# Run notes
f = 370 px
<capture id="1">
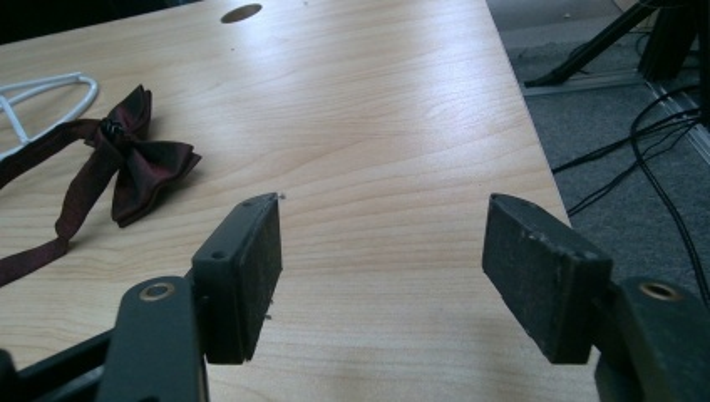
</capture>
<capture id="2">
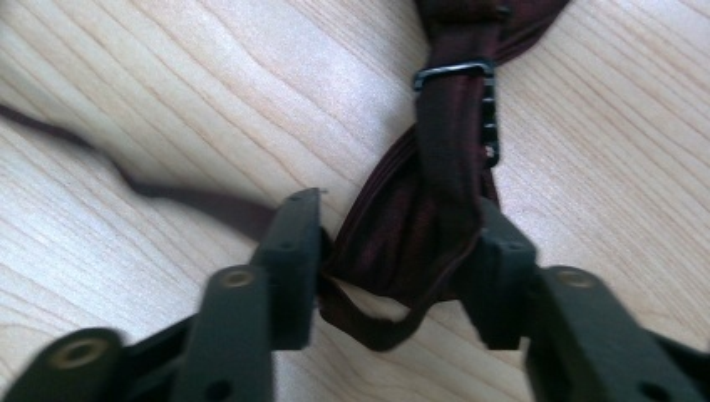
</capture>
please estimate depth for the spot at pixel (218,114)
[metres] 0.109 m
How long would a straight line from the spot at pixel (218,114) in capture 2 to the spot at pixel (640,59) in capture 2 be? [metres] 0.131 m
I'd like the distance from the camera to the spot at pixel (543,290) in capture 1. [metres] 0.075 m
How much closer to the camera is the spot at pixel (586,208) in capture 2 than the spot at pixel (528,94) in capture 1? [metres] 1.151 m
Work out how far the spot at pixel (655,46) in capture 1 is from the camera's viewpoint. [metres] 1.095 m
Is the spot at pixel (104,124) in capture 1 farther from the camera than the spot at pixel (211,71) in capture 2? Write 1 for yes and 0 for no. 1
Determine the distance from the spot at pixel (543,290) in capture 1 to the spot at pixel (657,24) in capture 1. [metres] 1.422 m
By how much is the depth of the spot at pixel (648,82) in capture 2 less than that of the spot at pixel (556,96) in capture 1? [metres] 1.112 m
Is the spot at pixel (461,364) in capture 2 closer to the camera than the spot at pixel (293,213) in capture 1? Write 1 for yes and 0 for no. 1
